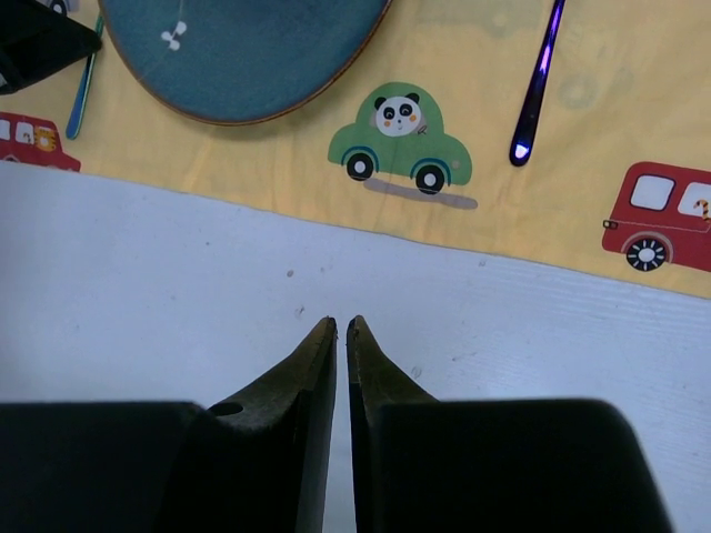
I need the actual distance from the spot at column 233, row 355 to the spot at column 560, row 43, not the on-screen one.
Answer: 0.293 m.
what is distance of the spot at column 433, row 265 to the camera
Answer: 0.273 m.
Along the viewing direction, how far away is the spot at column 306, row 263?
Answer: 0.301 m.
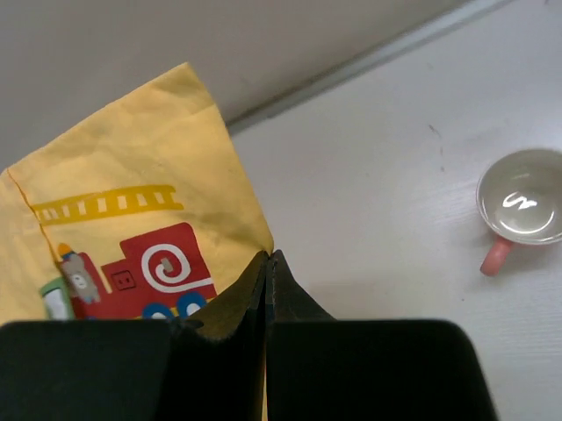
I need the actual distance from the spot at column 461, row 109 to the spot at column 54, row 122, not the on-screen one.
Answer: 0.612 m.
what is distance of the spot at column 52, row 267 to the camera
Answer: 0.179 m.
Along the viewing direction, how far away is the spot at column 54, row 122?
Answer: 0.564 m.
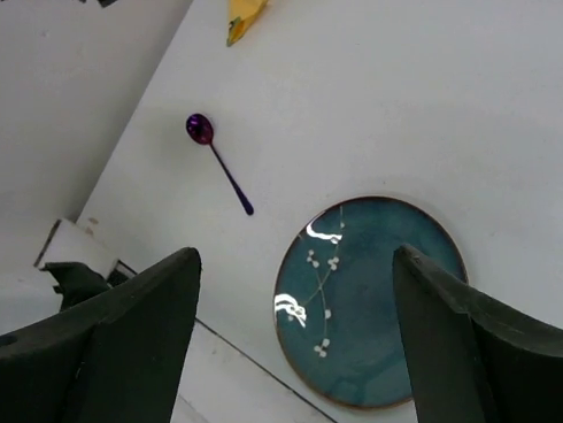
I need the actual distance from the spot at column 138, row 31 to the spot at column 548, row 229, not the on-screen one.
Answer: 0.730 m.
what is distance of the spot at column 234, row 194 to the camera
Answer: 0.643 m.
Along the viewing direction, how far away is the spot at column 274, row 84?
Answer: 0.662 m.
